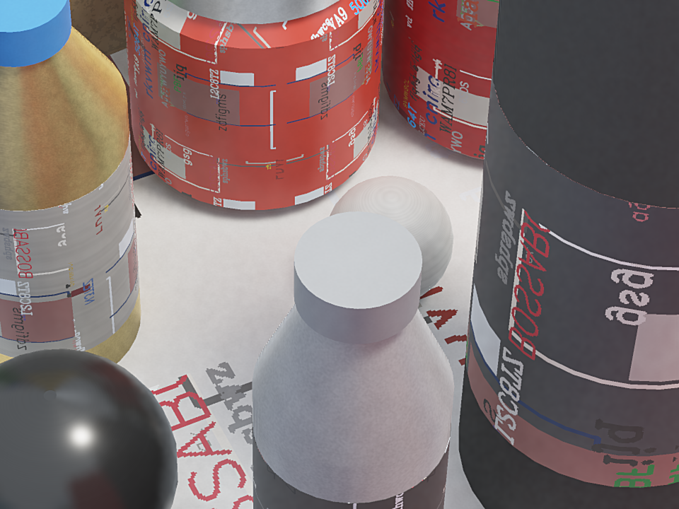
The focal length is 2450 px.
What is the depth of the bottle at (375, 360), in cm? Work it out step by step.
Actual size ≈ 4.7 cm
Endpoints: (257, 360), (448, 360)
Apparent size = 448 - 257 = 191 px
Distance from the camera = focal length · actual size / apparent size = 2450 · 4.7 / 191 = 60.3 cm
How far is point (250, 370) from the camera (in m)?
0.749
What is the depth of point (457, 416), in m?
0.739
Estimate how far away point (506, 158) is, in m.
0.613
